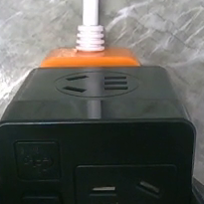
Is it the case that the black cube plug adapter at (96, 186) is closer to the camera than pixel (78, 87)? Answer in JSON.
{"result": true}
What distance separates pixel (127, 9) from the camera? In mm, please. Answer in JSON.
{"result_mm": 198}
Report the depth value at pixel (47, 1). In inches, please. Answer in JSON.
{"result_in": 7.8}
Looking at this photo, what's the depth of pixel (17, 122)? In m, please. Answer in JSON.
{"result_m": 0.113}
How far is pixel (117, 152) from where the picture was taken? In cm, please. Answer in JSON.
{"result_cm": 11.4}
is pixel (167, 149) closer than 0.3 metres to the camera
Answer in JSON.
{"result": true}
